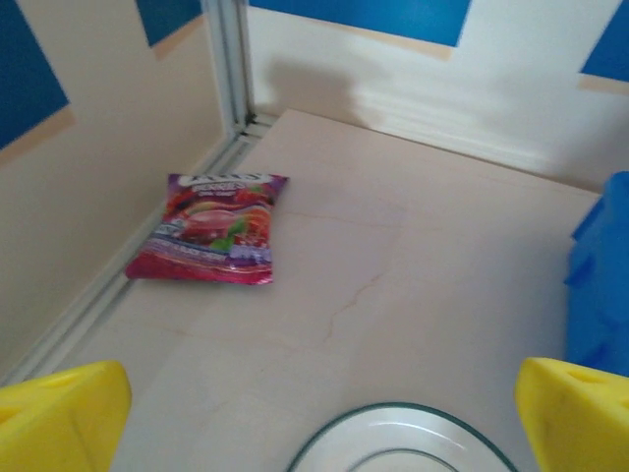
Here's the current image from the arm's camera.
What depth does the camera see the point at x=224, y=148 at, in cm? 52.3 centimetres.
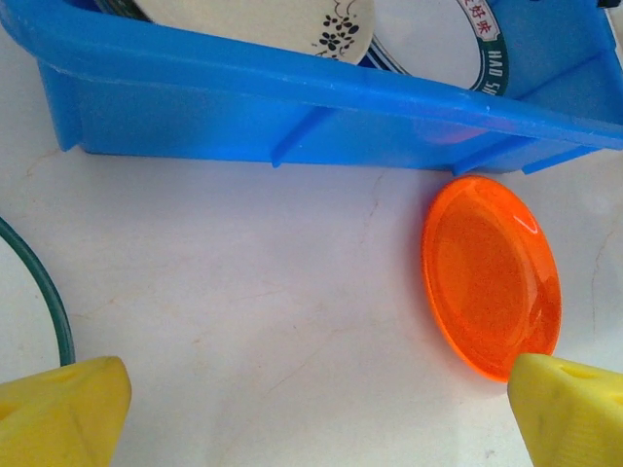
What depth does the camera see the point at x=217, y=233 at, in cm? 19.9 centimetres.
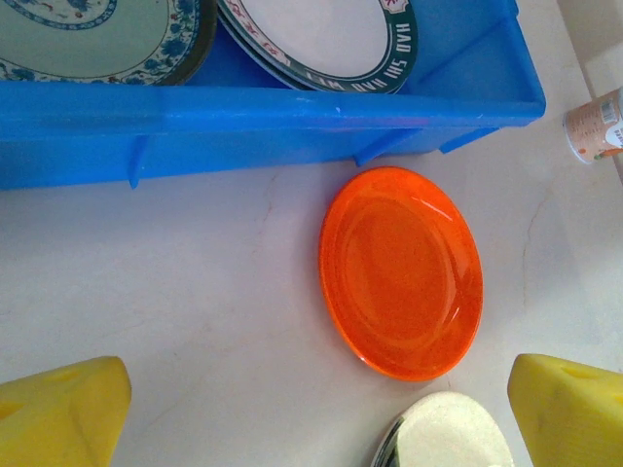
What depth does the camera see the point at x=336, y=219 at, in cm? 25.1 centimetres.
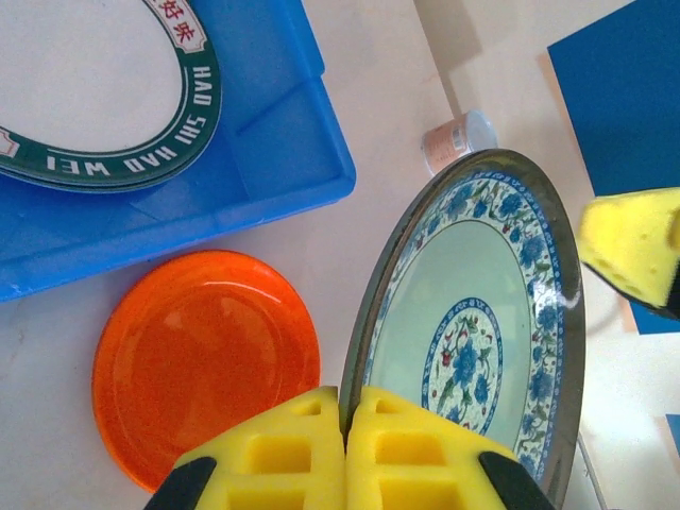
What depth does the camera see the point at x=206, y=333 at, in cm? 26.9 centimetres.
